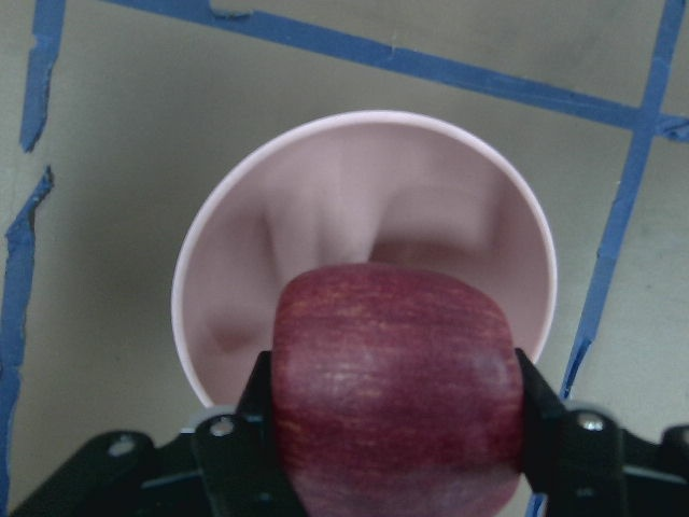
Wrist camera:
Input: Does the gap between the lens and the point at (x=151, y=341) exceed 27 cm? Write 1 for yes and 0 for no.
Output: 0
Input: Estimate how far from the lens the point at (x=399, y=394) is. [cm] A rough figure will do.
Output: 12 cm
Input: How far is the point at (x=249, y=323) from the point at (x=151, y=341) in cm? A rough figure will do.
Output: 4 cm
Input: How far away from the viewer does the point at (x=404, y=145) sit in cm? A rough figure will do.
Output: 20 cm
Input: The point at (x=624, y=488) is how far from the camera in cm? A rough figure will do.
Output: 8 cm
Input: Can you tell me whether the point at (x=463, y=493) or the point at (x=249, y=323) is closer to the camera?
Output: the point at (x=463, y=493)
